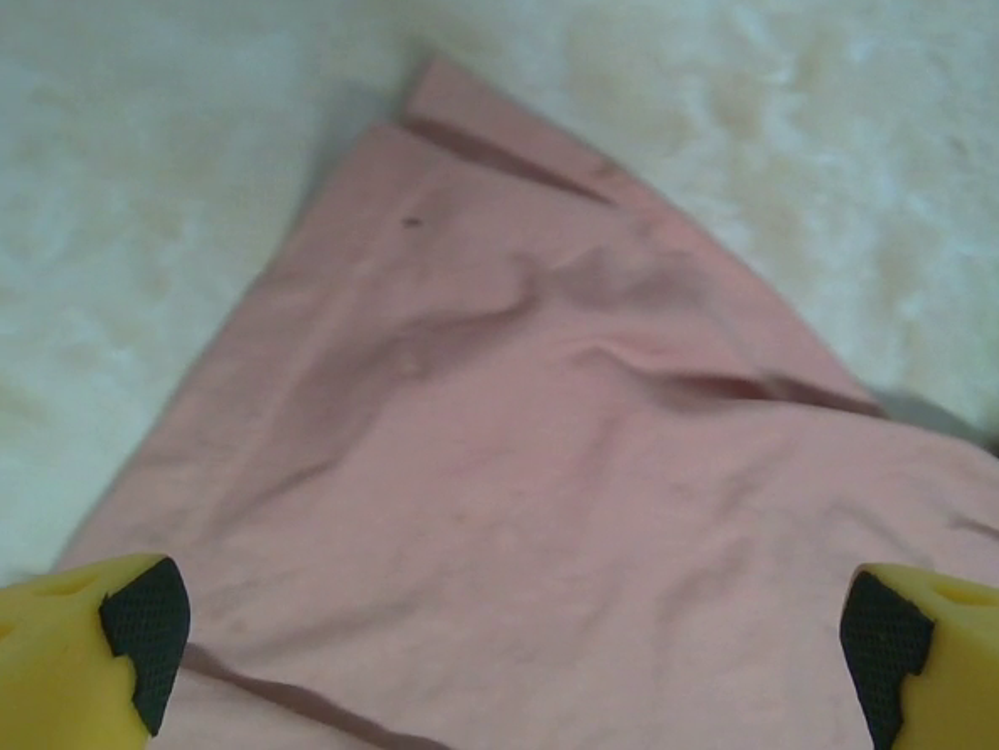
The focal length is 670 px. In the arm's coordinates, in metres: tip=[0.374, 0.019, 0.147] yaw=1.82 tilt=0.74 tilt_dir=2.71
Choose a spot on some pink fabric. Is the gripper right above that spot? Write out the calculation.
Pink fabric: at (509, 472)
Where the gripper would land: (305, 495)
Gap right in the picture ≈ 0.071 m
Gap up in the picture ≈ 0.005 m
Picture right, in the arm's axes = (cos(yaw), sin(yaw)) = (cos(1.82), sin(1.82)) = (-0.247, 0.969)
Picture up, in the arm's axes = (-sin(yaw), cos(yaw)) = (-0.969, -0.247)
Move = gap right · picture right + gap up · picture up = 0.071 · (-0.247, 0.969) + 0.005 · (-0.969, -0.247) = (-0.022, 0.068) m
Target = tip + move = (0.374, 0.019) + (-0.022, 0.068) = (0.352, 0.087) m
Distance to move = √((-0.022)² + 0.068²) = 0.071 m
Lined up (within 0.02 m)? 0.071 ≥ 0.02, so no
